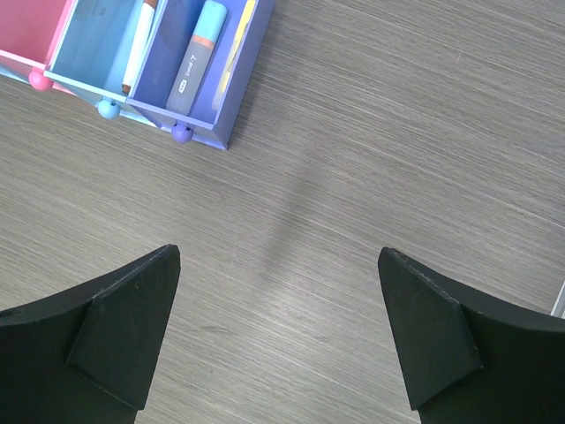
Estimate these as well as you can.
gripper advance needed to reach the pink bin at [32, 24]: 27.2 cm
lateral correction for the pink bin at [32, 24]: left
